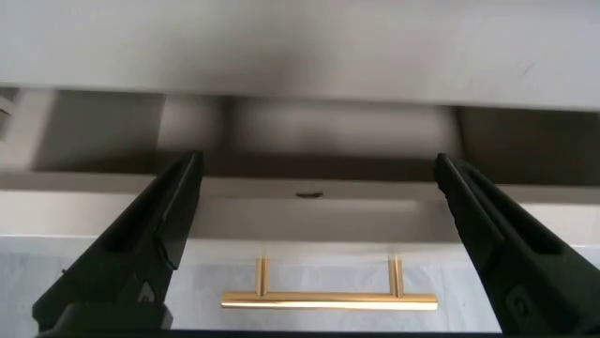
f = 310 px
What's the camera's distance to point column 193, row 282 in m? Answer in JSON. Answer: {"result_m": 0.585}
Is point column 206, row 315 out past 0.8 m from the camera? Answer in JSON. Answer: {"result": false}
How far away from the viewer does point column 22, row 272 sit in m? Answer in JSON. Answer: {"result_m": 0.583}
